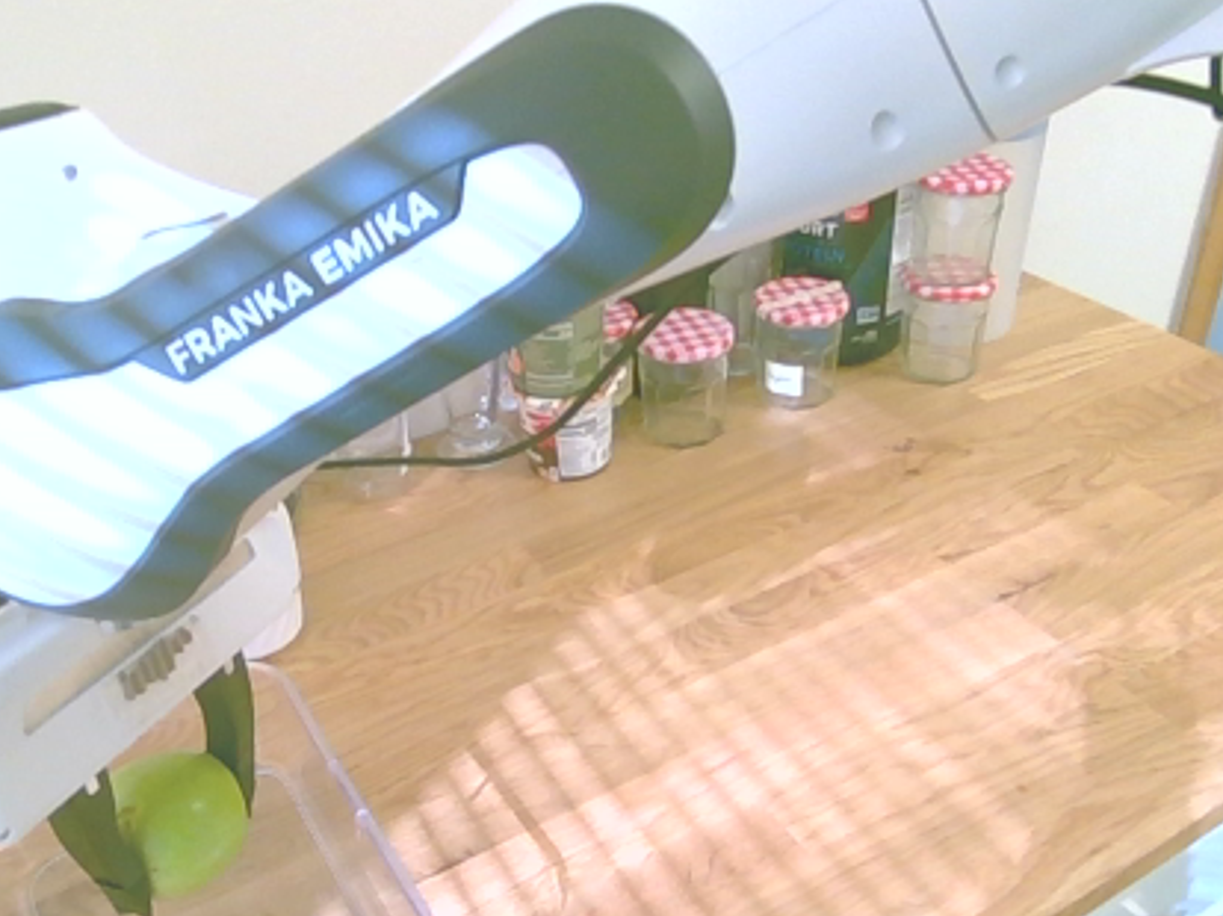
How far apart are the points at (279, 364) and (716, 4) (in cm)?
13.3
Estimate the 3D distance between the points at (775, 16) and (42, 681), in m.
0.358
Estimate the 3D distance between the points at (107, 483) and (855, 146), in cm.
20.8
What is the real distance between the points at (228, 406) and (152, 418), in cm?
2.1
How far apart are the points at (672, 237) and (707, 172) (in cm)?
1.7
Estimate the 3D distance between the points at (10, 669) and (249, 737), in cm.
16.6
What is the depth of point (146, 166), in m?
0.394
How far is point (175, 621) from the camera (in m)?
0.509
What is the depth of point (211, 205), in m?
0.391
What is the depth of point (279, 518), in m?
0.553
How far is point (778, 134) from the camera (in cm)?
27.1
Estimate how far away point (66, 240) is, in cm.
38.9
